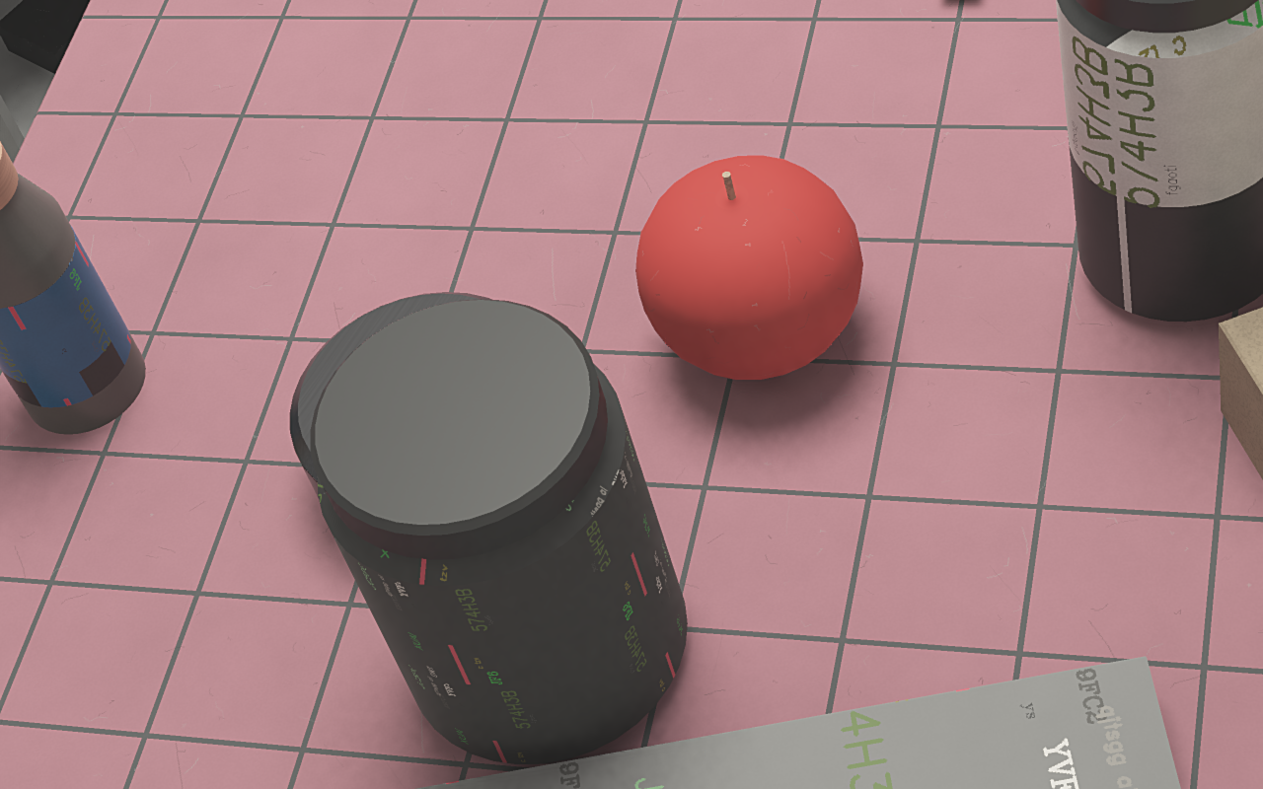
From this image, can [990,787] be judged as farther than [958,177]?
No

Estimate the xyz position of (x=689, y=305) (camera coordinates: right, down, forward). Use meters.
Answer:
(0.018, -0.027, 0.767)

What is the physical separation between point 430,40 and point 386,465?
0.317 m

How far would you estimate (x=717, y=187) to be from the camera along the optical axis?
2.534 ft

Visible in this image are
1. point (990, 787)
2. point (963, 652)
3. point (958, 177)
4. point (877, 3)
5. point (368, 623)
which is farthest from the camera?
point (877, 3)

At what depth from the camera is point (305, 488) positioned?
0.816 m

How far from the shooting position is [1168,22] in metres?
0.686

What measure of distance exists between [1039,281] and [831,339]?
7.6 cm

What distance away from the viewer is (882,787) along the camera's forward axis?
68.5cm

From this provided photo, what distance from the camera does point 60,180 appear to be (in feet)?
3.054

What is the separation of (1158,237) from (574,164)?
0.223 metres

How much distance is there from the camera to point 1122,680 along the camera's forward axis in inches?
27.19

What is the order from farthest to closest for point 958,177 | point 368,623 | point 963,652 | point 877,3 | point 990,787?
point 877,3 → point 958,177 → point 368,623 → point 963,652 → point 990,787

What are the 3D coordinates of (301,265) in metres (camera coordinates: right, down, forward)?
(-0.115, -0.045, 0.879)

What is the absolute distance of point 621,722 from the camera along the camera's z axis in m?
0.724

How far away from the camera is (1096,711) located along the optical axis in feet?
2.251

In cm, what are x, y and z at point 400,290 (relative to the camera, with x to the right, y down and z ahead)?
(-7.9, -3.6, 86.3)

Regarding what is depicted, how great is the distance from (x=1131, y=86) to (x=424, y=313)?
0.207 m

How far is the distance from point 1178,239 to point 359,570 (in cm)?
26.5

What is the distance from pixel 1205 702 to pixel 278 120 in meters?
0.411

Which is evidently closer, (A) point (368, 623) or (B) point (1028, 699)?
(B) point (1028, 699)

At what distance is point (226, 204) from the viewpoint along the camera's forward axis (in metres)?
0.906
